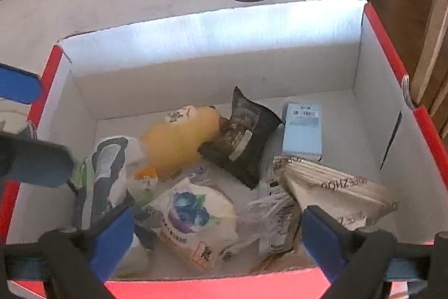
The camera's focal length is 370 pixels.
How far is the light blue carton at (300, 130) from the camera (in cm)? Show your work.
True span ≈ 3.1 cm
Endpoints: (283, 130), (321, 132)
Span in the image = √((321 − 283)² + (132 − 130)²) = 38 px
Distance from the camera = focal length × true span ÷ span in the image = 370 × 3.1 ÷ 38 = 30.2 cm
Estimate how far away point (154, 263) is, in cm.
25.9
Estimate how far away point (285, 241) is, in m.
0.24
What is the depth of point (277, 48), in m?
0.33
